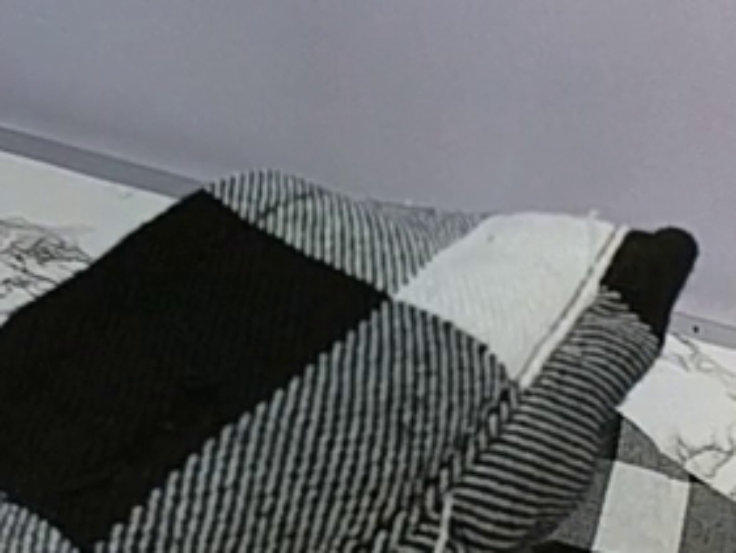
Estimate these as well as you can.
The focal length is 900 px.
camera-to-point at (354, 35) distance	17.6 inches
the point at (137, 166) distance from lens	21.6 inches
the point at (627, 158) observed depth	17.4 inches
